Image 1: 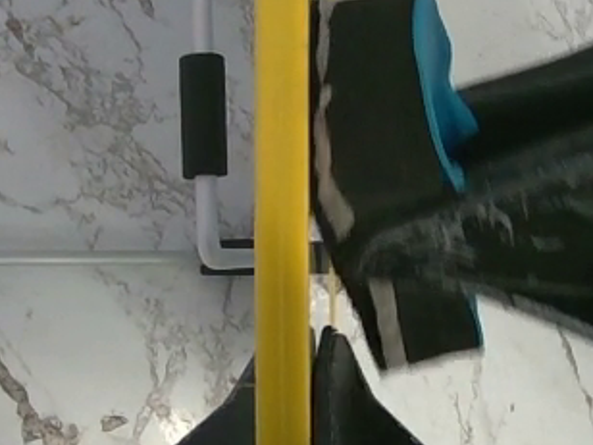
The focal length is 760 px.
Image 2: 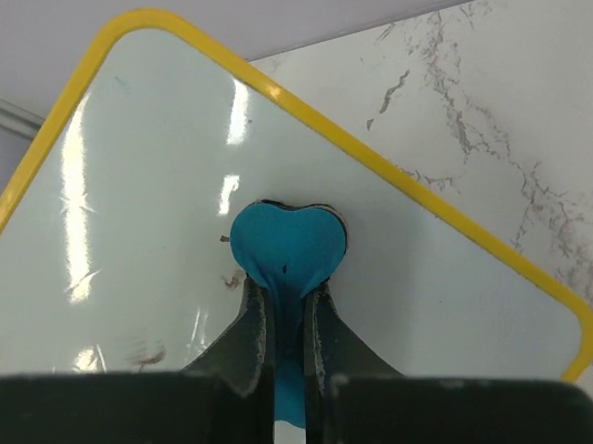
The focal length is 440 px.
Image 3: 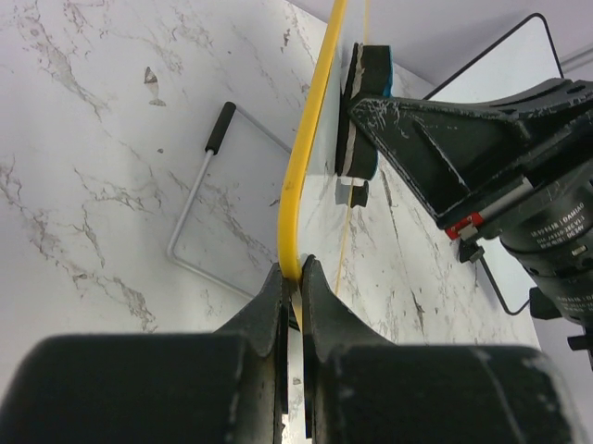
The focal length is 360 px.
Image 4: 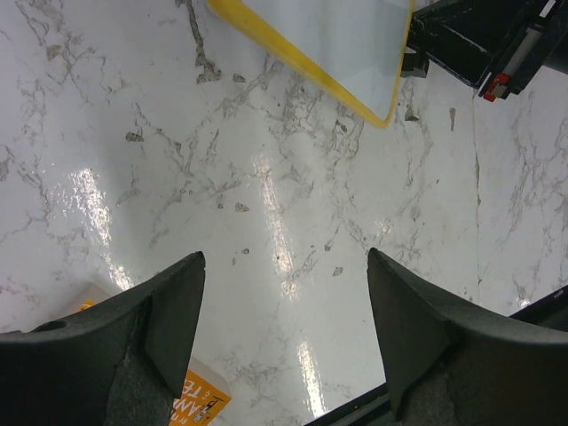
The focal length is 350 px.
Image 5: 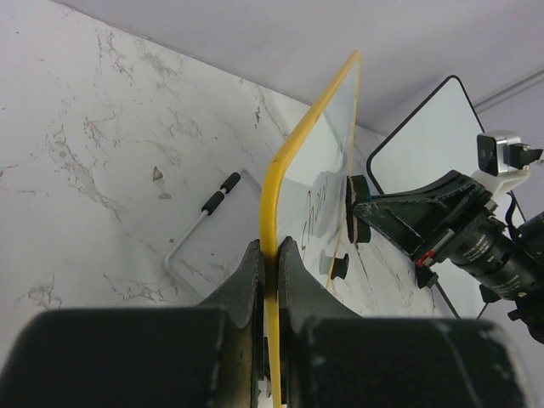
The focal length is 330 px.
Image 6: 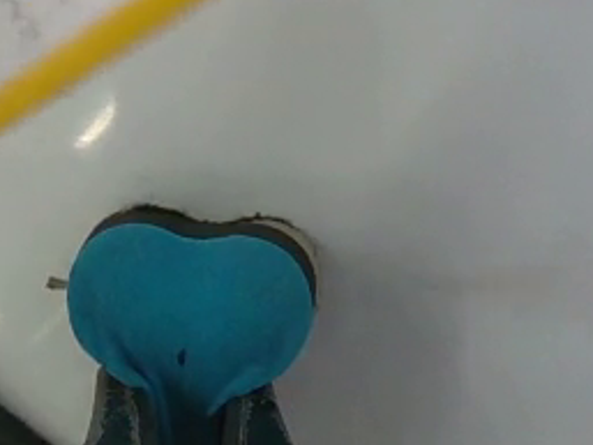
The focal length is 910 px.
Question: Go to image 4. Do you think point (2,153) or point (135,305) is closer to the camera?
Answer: point (135,305)

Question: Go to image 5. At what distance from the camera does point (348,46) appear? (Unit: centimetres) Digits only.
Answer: 45.3

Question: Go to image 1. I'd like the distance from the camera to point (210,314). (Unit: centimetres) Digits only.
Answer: 28.1

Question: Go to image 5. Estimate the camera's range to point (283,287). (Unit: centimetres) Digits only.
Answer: 9.2

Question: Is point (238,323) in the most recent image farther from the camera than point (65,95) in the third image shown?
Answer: nope

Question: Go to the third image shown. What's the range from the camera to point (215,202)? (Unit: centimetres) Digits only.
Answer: 27.7

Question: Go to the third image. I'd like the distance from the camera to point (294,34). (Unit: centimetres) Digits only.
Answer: 41.6

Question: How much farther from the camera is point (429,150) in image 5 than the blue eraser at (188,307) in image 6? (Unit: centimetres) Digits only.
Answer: 46.9

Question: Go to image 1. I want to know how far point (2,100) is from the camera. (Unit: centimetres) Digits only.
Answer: 24.6

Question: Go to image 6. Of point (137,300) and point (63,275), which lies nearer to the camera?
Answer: point (137,300)

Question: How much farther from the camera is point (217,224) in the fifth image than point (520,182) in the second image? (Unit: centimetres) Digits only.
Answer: 8.7

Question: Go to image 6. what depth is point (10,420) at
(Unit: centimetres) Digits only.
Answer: 15.4

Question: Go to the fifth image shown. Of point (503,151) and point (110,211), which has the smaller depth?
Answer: point (110,211)

